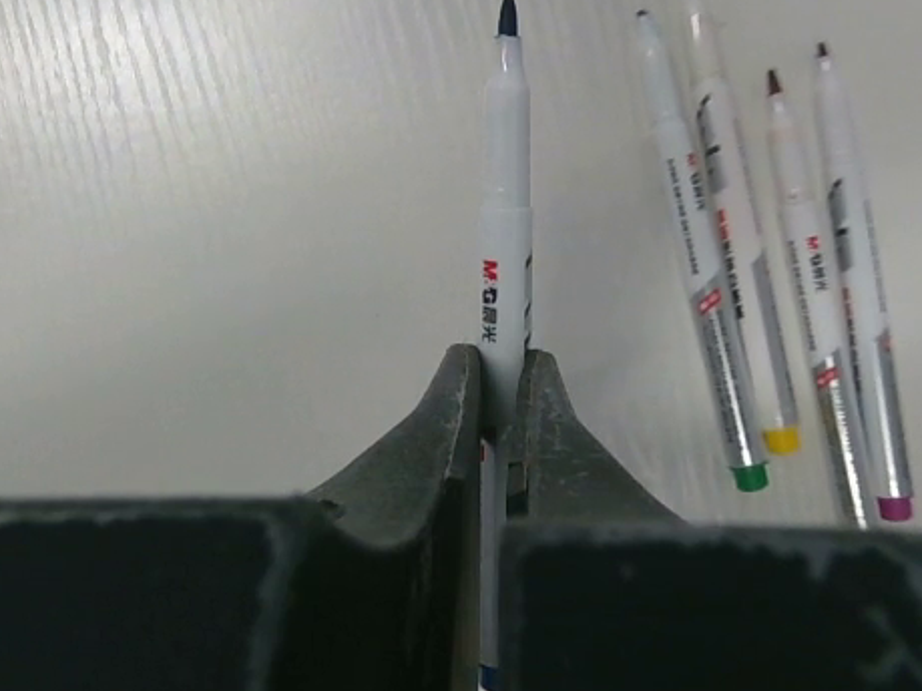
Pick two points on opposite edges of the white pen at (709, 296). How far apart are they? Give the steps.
Real span ~ 13.2 cm
Endpoints: (644, 10), (753, 490)
Span in the image = sqrt((753 - 644)**2 + (490 - 10)**2) = 492 px
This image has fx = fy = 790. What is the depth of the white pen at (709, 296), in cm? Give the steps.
Depth = focal length * real span / span in the image = 790 * 13.2 / 492 = 21.2 cm
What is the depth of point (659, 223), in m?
0.21
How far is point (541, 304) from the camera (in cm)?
20.7
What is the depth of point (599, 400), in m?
0.21
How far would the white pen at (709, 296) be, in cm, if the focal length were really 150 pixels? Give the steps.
Depth = focal length * real span / span in the image = 150 * 13.2 / 492 = 4.0 cm
